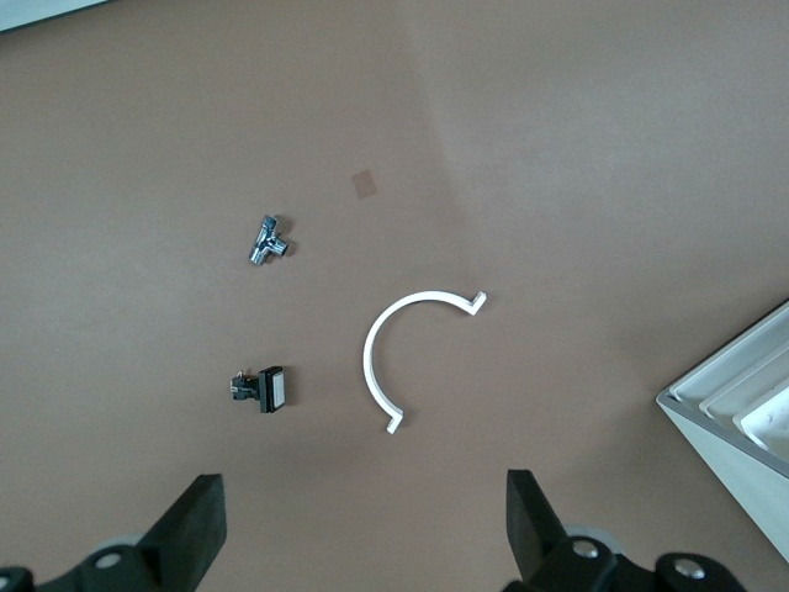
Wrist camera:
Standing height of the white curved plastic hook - 2.3 cm
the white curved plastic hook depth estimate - 55.1 cm
